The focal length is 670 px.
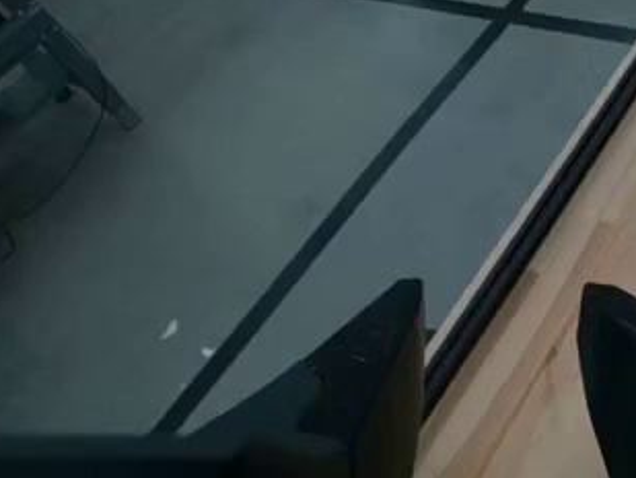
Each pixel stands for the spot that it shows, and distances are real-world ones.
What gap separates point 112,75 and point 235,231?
4.416 feet

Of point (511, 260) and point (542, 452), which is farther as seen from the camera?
point (511, 260)

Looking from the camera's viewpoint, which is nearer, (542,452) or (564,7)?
(542,452)

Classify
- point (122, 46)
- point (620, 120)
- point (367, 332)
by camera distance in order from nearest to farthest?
point (367, 332) < point (620, 120) < point (122, 46)

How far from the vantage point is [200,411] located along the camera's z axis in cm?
178.1

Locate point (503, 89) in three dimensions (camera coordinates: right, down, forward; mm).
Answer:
(583, -472, 2024)

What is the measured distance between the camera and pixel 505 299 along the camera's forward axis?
60.2 cm

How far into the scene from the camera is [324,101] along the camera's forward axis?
7.741 ft

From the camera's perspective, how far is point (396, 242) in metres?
1.84

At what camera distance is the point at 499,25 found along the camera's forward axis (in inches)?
87.73

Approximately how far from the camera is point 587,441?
1.621 feet

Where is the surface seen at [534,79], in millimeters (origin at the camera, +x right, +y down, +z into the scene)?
(679, -504, 2000)

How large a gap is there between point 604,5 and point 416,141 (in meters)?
0.83

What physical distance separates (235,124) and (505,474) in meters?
2.11

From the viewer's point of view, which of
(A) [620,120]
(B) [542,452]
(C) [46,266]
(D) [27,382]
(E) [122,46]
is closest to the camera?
(B) [542,452]

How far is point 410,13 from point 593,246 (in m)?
2.10

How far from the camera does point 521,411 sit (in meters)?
0.53

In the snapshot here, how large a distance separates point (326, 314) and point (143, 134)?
127.6 centimetres

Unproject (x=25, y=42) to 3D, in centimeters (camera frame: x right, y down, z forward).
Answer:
(-85.6, -59.2, 215.8)

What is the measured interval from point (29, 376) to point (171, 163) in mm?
810

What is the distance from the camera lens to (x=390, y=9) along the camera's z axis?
256.4 cm

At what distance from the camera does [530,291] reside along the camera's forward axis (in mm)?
595

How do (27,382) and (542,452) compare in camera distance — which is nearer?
(542,452)
